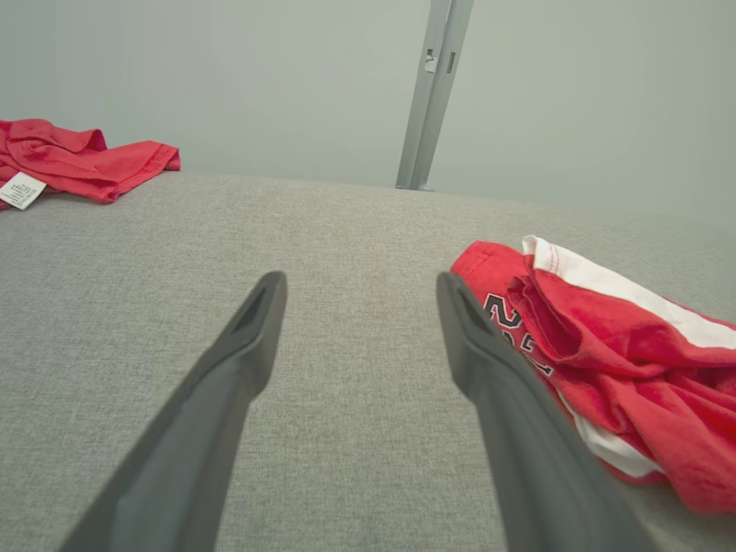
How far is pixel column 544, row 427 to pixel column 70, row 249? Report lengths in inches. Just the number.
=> 12.9
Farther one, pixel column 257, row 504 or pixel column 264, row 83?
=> pixel column 264, row 83
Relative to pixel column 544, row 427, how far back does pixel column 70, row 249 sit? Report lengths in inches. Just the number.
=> 7.9
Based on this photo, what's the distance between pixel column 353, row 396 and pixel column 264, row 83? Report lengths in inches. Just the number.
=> 24.7
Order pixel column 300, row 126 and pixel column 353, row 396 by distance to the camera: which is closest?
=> pixel column 353, row 396
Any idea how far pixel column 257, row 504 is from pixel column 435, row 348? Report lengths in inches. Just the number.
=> 5.3
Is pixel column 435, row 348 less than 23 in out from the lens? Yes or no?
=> yes
